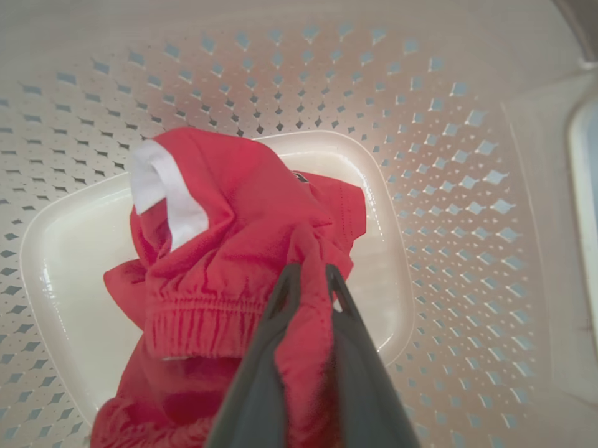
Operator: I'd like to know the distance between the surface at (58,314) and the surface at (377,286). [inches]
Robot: Around 7.9 in.
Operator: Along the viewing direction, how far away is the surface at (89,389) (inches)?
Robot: Around 6.7 in.
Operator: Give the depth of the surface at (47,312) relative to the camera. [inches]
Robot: Around 6.5 in.
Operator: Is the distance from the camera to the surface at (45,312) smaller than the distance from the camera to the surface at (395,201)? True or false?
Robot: True.
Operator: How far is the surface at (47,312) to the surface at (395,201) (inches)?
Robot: Around 8.8 in.
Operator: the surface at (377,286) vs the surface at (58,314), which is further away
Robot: The surface at (377,286).
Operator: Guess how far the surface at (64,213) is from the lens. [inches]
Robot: Around 6.4 in.
